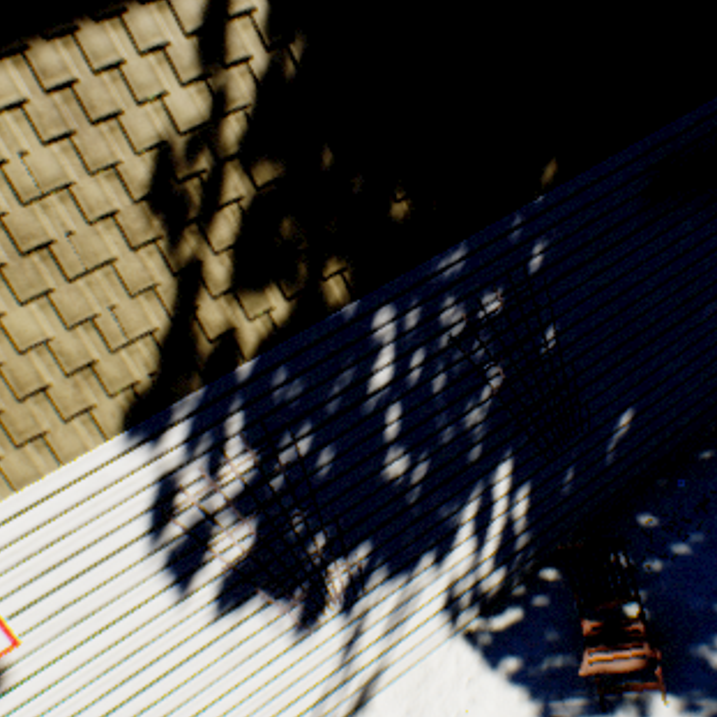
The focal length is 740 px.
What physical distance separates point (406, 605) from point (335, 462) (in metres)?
1.69

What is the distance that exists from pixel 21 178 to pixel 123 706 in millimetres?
4120

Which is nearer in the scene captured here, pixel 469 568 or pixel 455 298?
pixel 455 298

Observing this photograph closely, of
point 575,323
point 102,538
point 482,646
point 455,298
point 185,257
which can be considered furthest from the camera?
point 482,646

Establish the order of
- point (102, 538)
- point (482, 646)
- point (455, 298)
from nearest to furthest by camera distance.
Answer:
point (102, 538) → point (455, 298) → point (482, 646)

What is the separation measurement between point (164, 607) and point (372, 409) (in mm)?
2156

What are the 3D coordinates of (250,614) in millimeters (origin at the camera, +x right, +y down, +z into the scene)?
(-836, 1990, 6597)

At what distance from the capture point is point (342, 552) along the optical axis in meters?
6.73

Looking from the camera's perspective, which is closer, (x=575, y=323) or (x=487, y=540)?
(x=575, y=323)

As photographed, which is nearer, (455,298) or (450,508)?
(455,298)

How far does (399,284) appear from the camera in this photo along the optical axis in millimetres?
6042

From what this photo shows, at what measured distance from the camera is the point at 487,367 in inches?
258

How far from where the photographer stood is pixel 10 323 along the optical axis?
16.8ft

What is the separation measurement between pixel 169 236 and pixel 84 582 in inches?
103

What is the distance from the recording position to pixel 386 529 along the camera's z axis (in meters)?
6.82

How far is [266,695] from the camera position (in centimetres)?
693

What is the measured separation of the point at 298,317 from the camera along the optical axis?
5.83m

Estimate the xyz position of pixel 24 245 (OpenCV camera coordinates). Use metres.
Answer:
(-2.16, -0.78, 4.97)

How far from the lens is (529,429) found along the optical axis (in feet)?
23.1

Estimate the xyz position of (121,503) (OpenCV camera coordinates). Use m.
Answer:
(-1.70, 0.99, 5.85)

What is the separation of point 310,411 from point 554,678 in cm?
311

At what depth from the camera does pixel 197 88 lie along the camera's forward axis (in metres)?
4.96

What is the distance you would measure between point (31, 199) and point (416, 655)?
17.2ft
